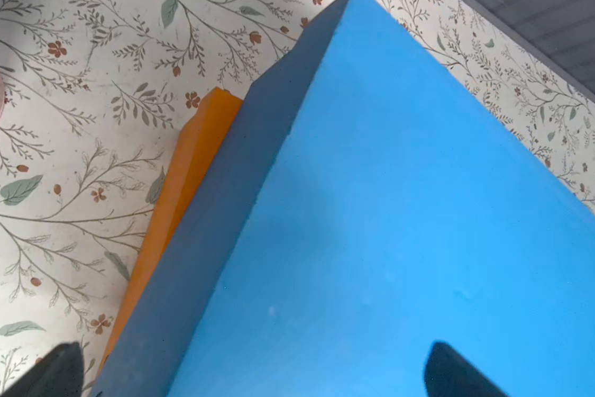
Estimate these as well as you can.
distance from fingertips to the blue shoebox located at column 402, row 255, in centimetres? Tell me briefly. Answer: Close to 9.1 cm.
